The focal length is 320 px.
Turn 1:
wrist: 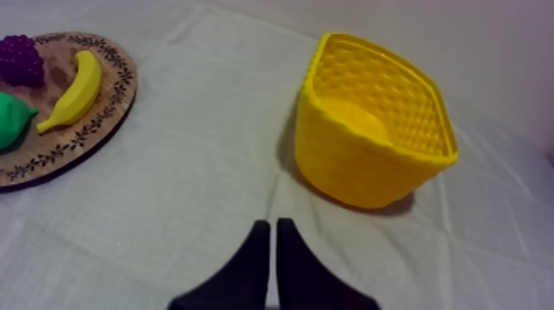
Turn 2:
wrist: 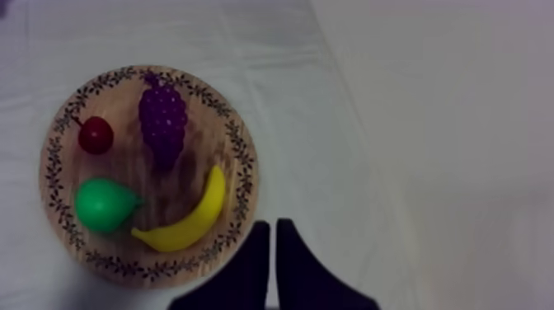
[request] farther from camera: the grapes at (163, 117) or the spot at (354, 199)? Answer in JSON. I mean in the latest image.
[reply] {"value": "spot at (354, 199)"}
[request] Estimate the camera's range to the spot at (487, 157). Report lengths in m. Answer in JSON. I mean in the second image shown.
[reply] {"value_m": 0.434}
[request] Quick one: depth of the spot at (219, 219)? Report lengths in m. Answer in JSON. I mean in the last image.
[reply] {"value_m": 0.422}
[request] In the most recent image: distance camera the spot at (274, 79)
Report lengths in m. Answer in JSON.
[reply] {"value_m": 0.528}
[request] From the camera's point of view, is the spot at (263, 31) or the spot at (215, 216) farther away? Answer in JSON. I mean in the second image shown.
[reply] {"value": "spot at (263, 31)"}
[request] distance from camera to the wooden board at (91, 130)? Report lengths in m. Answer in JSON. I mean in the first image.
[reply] {"value_m": 0.298}
